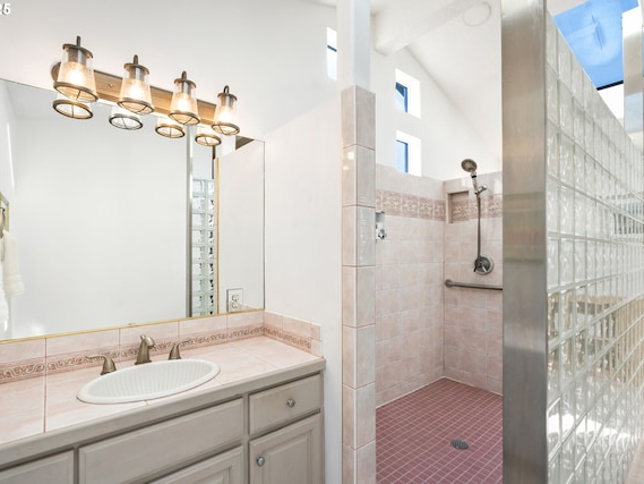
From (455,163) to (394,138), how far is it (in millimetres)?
1252

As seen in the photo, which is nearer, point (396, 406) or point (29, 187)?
point (29, 187)

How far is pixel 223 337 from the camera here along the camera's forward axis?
1869mm

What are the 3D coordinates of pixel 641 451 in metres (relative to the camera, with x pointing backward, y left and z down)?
(-2.14, -2.05, 1.35)

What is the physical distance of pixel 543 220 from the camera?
0.81 m

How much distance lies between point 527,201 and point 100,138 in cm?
178

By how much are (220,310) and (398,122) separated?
2.73 m

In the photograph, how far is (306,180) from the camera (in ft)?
5.64

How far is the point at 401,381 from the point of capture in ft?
9.81

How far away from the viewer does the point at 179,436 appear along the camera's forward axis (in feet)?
3.83

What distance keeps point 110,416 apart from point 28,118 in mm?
1280

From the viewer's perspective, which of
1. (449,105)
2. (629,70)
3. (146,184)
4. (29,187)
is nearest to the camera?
(29,187)

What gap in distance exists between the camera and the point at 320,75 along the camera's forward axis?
8.56 feet

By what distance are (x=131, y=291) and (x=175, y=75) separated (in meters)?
1.19

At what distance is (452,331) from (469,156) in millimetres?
2421

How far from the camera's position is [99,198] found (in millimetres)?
1562

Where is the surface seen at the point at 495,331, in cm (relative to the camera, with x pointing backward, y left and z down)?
(-302, -157, 81)

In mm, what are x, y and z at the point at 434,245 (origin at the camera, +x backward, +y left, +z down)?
(-3332, -1124, 34)

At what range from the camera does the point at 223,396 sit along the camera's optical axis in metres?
1.26

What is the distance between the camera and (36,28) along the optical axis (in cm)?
145

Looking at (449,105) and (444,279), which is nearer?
(444,279)

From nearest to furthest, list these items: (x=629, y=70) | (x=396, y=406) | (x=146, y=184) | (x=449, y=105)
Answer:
(x=146, y=184) < (x=629, y=70) < (x=396, y=406) < (x=449, y=105)

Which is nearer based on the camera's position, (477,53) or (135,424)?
(135,424)
